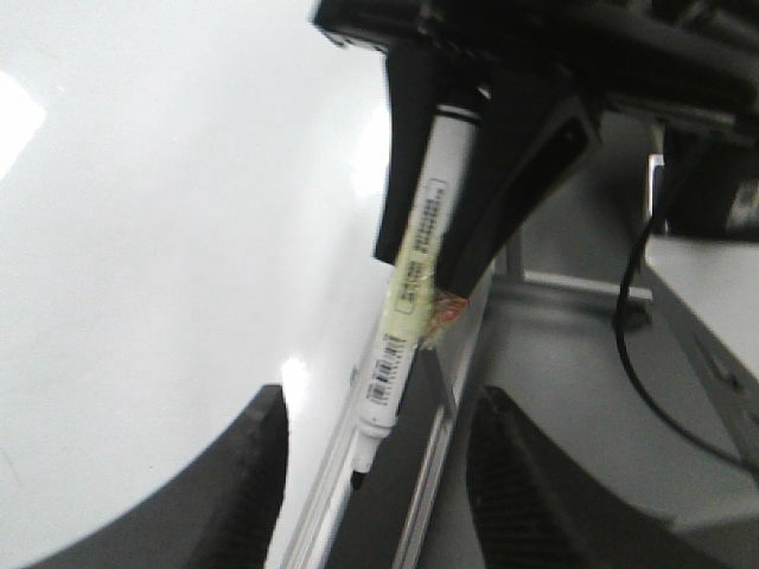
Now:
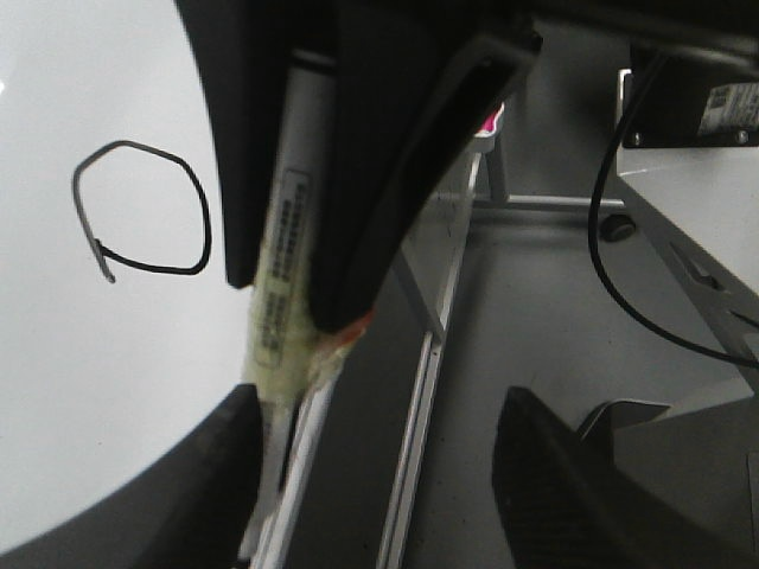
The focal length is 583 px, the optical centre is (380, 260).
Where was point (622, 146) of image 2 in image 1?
[652, 233]
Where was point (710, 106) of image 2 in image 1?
[739, 202]
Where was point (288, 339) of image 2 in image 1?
moved
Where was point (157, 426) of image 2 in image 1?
hidden
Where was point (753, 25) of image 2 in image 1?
moved
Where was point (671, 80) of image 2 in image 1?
[704, 179]
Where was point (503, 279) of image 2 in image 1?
[513, 357]
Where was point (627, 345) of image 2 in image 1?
[635, 439]
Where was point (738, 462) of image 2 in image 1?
out of view
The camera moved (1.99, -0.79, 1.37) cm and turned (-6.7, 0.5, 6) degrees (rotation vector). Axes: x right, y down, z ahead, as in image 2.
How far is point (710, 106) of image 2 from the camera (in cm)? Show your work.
Same point in image 1: (739, 202)
Lens distortion: small
Without the rotation = (739, 202) rotated by (6.7, -0.5, -6) degrees = (728, 95)
Parallax in x = 728 - 710 = 18 px
Pixels from centre = 728 - 380 = 348 px
Depth = (focal length · move right - pixels from centre · move ahead) / parallax = (583 · 1.99 - 348 · 1.37) / 18 = (1160.17 - 476.76) / 18 = 683.41 / 18 = 38.0 cm
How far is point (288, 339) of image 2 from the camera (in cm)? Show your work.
Same point in image 1: it moved, so can't triangulate
Depth by eye ≈ 11.1 cm
